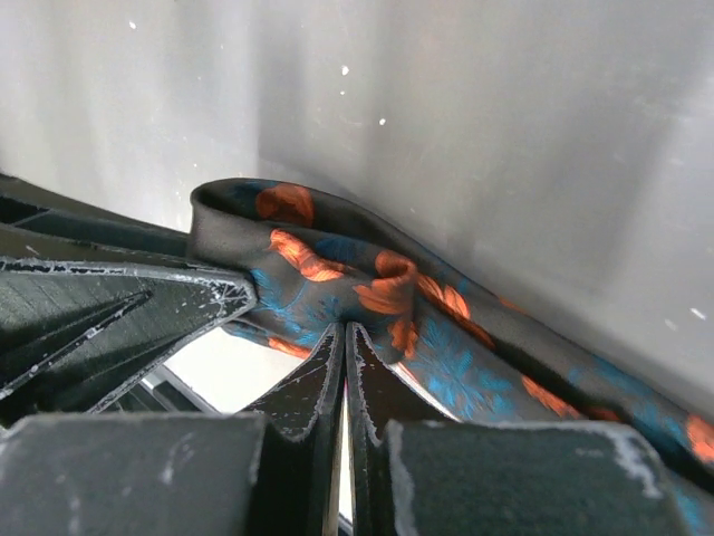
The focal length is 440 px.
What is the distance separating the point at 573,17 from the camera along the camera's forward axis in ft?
0.323

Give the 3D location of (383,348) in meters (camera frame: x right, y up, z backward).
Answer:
(0.008, -0.024, -0.134)

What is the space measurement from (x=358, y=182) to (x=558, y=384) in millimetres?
90

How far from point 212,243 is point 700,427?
0.469 feet

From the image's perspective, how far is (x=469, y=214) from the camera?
5.17 inches

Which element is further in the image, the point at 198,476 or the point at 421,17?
the point at 421,17

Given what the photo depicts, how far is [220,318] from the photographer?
146 millimetres

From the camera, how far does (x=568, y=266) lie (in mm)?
119

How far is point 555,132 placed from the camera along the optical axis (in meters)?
0.109

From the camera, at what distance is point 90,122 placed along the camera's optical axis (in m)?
0.261

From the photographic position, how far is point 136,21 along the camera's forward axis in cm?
19.9

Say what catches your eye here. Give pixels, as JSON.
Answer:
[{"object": "tie", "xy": [368, 279]}]

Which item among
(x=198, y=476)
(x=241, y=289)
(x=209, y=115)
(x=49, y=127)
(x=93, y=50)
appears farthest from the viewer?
(x=49, y=127)

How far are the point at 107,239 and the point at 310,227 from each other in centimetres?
6.5

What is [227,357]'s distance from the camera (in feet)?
0.848

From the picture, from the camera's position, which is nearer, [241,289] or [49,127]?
[241,289]

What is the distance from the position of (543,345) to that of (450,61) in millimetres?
83

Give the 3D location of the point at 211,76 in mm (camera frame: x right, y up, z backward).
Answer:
(-61, 81, -181)
